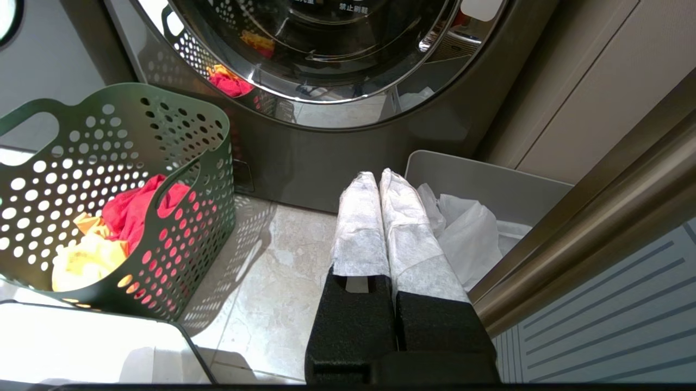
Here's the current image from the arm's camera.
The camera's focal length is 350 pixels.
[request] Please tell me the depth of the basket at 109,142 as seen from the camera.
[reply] 686 millimetres from the camera.
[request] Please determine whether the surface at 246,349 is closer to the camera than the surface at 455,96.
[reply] no
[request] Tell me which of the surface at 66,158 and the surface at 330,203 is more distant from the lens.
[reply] The surface at 330,203, it's more distant.
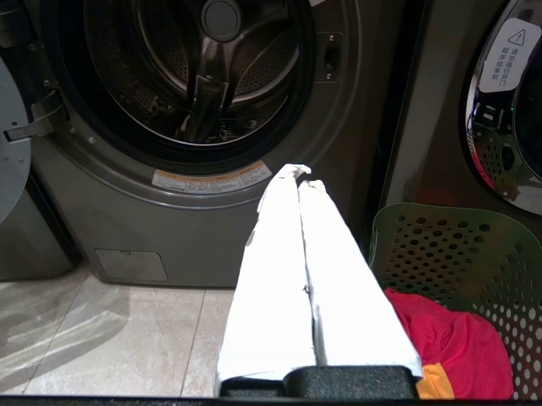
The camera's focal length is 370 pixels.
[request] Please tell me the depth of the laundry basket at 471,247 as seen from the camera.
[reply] 739 millimetres from the camera.
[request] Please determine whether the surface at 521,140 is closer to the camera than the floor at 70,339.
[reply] yes
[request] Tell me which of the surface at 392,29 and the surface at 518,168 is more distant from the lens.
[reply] The surface at 518,168, it's more distant.
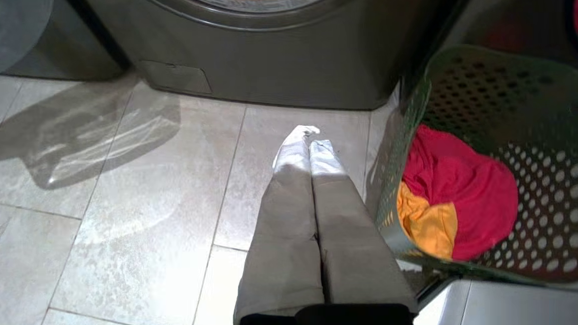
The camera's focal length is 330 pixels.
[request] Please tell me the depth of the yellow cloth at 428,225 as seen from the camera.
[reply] 620 millimetres from the camera.
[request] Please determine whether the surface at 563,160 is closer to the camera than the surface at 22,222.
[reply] yes
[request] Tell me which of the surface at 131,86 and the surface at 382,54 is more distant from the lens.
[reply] The surface at 131,86, it's more distant.
